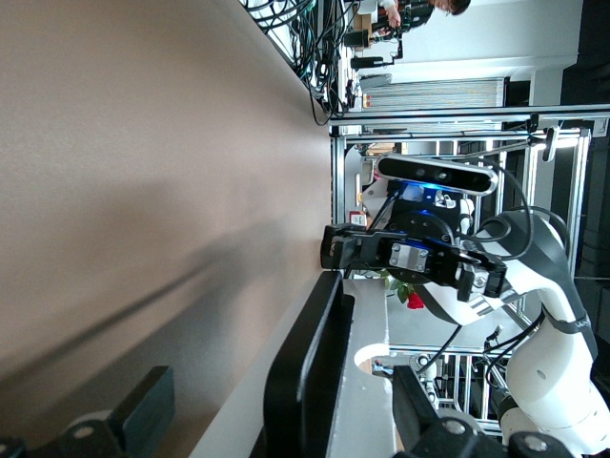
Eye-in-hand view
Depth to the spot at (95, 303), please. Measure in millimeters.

234 mm

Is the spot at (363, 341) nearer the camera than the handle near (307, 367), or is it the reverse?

The handle near (307, 367)

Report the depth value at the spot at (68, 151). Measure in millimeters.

211 mm

